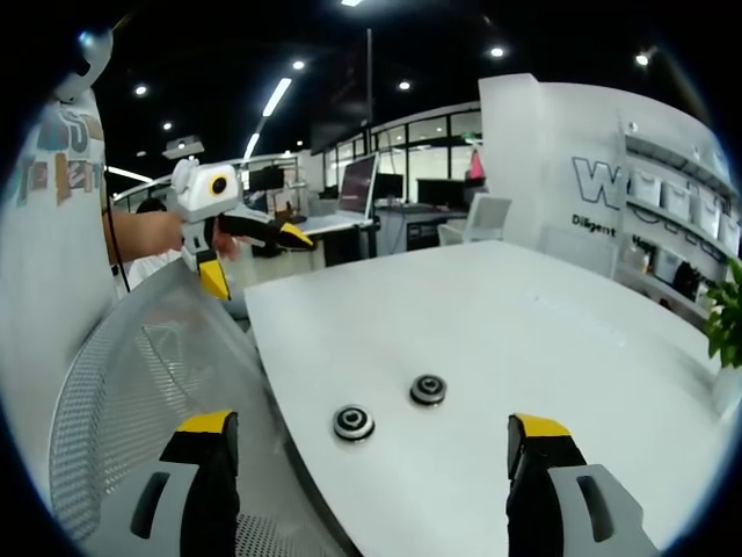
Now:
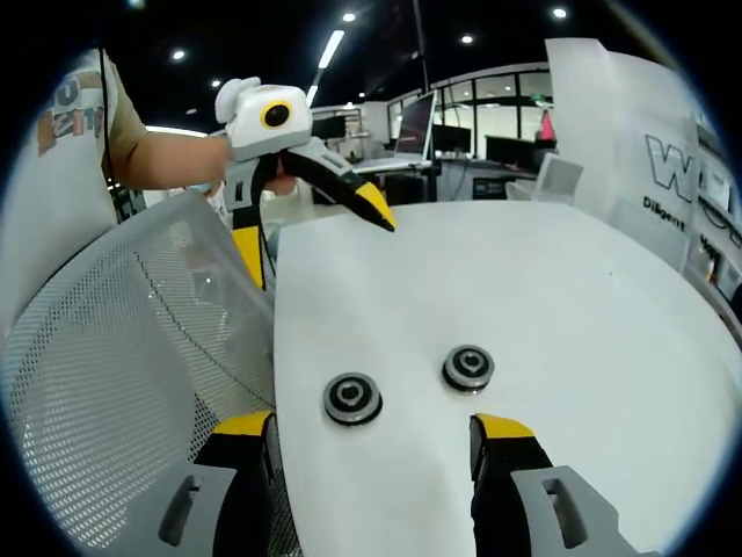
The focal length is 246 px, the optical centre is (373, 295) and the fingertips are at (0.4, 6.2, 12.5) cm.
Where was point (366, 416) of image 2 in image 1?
[366, 432]
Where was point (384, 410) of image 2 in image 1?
[377, 426]
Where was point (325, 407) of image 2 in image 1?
[334, 429]
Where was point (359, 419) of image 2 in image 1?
[362, 435]
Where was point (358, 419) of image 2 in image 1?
[361, 435]
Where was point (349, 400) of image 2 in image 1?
[352, 423]
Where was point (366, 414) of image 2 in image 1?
[366, 431]
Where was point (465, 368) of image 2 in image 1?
[426, 389]
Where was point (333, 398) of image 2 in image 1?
[340, 422]
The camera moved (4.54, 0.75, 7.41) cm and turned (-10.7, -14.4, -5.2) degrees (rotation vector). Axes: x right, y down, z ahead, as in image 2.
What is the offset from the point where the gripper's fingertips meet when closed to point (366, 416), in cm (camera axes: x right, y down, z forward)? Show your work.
In image 1: (366, 432)
Lens distortion: significant, but it mostly cancels in the depth
Corrected for the turn = (366, 432) rotated by (10.7, 14.4, 5.2) degrees = (417, 380)
Shift in x = 417 − 366 = 51 px
Pixels from centre = 417 − 373 = 44 px
Depth = (focal length × move right − pixels from centre × move ahead) / shift = (246 × 4.54 − 44 × 7.41) / 51 = (1116.84 − 326.04) / 51 = 790.8 / 51 = 15.5 cm
Right of the camera ≈ -0.5 cm
Down from the camera ≈ 8.2 cm
From the fingertips = (right, down, depth) − fingertips = (-0.5, 8.2, 15.5) − (0.4, 6.2, 12.5) = (-0.9, 2.0, 3.0) cm
Between the fingers? no
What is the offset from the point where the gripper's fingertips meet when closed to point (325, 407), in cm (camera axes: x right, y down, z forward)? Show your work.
In image 1: (334, 429)
Lens distortion: significant, but it mostly cancels in the depth
Corrected for the turn = (334, 429) rotated by (10.7, 14.4, 5.2) degrees = (388, 372)
Shift in x = 388 − 325 = 63 px
Pixels from centre = 388 − 373 = 15 px
Depth = (focal length × move right − pixels from centre × move ahead) / shift = (246 × 4.54 − 15 × 7.41) / 63 = (1116.84 − 111.15) / 63 = 1005.69 / 63 = 16.0 cm
Right of the camera ≈ -3.5 cm
Down from the camera ≈ 8.0 cm
From the fingertips = (right, down, depth) − fingertips = (-3.5, 8.0, 16.0) − (0.4, 6.2, 12.5) = (-3.9, 1.8, 3.5) cm
Between the fingers? no
